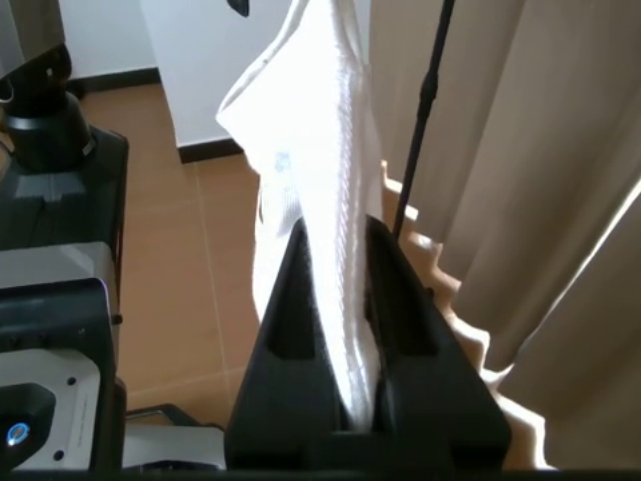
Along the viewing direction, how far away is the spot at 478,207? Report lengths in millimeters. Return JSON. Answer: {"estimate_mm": 1268}
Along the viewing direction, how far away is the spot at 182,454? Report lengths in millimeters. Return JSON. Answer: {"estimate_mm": 903}
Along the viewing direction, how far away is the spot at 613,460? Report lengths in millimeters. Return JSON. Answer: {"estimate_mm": 996}
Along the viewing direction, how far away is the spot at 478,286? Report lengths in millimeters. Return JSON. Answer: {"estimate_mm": 1339}
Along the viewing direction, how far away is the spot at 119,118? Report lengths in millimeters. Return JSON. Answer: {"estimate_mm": 2237}
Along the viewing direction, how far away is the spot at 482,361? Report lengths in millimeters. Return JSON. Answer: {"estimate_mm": 1407}
